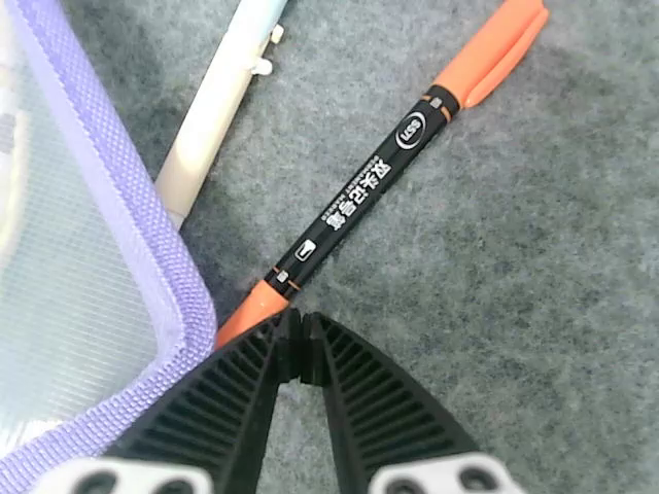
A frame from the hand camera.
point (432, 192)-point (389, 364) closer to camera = Point (389, 364)
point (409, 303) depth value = 5.5 inches
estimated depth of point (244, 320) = 5.2 inches
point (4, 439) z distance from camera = 5.0 inches
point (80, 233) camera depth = 5.5 inches
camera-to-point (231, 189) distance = 5.8 inches
